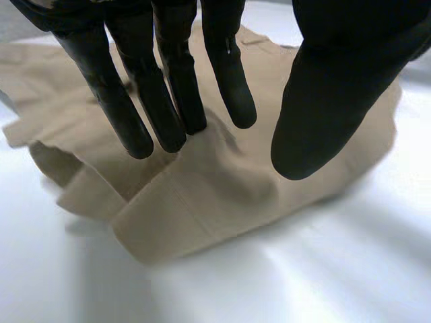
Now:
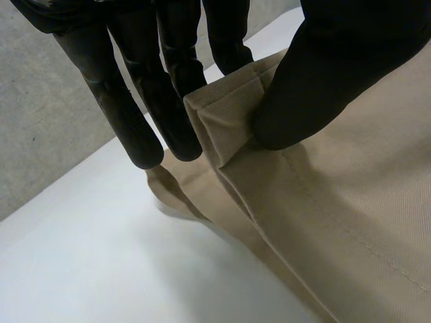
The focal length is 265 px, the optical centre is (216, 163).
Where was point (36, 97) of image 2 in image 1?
out of view
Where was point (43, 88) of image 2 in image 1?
out of view
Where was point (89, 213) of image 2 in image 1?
out of view
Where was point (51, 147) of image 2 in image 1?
out of view
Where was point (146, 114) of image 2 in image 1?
hidden
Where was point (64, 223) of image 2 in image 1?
out of view
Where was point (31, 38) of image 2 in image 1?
out of view
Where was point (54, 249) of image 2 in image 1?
out of view
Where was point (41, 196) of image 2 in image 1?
out of view
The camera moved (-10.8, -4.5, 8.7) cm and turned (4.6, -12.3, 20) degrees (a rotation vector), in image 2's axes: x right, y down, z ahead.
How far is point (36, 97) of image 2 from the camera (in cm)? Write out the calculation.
In image 1: out of view, so can't triangulate
Depth ≈ 55.8 cm
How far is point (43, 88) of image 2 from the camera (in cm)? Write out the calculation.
In image 1: out of view, so can't triangulate
Depth ≈ 56.1 cm
